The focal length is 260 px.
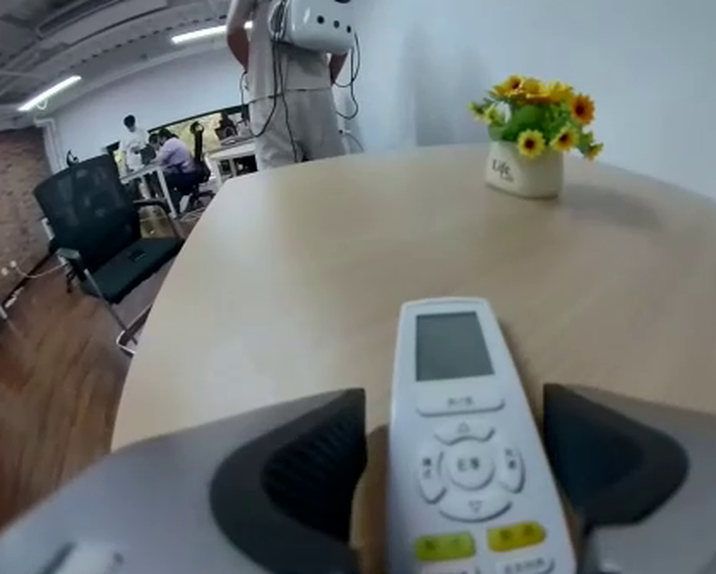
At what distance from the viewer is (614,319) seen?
0.10m

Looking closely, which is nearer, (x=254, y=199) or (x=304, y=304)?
(x=304, y=304)

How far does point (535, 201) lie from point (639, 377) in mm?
264

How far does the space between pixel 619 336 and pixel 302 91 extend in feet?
4.17

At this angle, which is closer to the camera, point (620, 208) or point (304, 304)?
point (304, 304)

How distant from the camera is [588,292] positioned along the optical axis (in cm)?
12.5

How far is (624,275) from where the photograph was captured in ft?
0.42

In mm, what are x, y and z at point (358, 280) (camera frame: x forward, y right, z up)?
(187, 0, 5)

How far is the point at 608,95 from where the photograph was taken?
37.6 centimetres

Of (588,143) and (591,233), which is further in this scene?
(588,143)

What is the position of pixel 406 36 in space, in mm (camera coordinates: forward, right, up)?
(1132, 181, 1482)

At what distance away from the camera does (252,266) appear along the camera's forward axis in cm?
23.4

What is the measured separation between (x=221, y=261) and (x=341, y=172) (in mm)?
347

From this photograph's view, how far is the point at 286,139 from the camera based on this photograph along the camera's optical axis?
1037 millimetres

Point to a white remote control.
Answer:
(468,480)

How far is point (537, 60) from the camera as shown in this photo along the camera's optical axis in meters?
0.54

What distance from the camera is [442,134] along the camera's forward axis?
118.6 cm

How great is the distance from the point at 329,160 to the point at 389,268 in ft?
1.86
